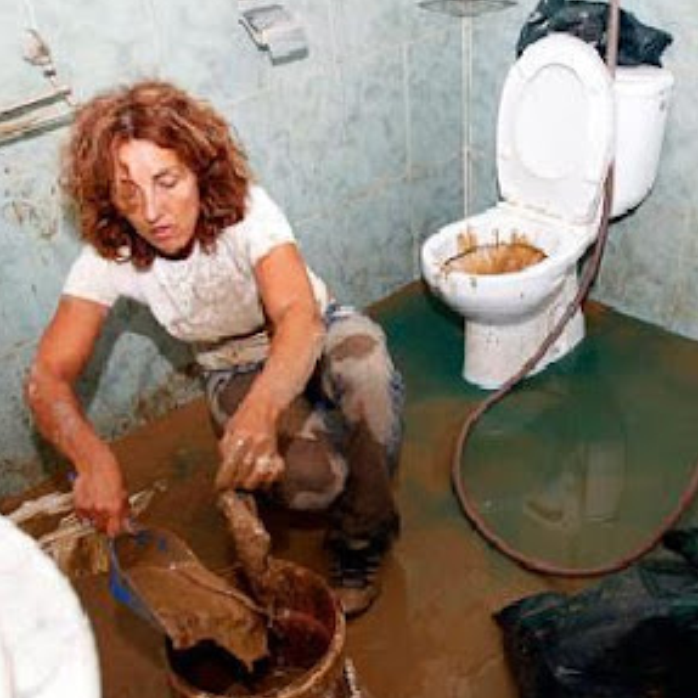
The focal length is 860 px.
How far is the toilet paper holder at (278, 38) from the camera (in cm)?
203.6
